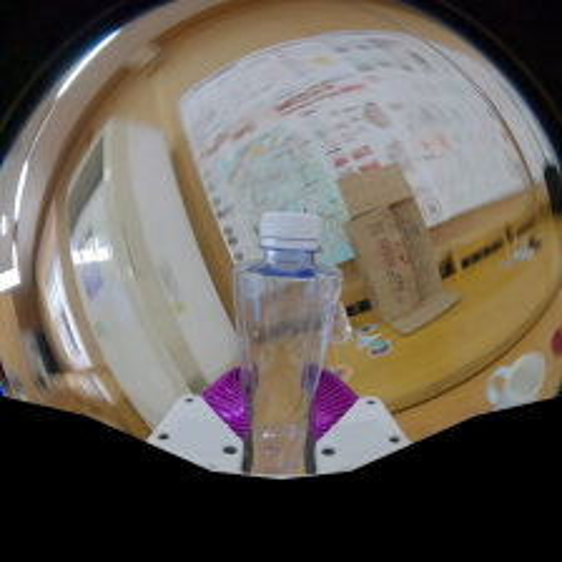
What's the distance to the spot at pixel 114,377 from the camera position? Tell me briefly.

Somewhere near 27.6 inches.

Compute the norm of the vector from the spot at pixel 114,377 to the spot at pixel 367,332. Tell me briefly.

Looks like 41.8 inches.

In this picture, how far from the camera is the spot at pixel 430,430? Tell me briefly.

8.2 inches, roughly.

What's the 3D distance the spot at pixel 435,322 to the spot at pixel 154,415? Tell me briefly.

It comes to 40.5 inches.

